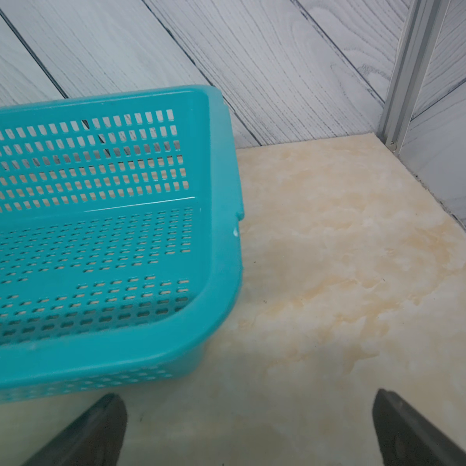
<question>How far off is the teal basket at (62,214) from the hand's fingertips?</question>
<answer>306 millimetres.</answer>
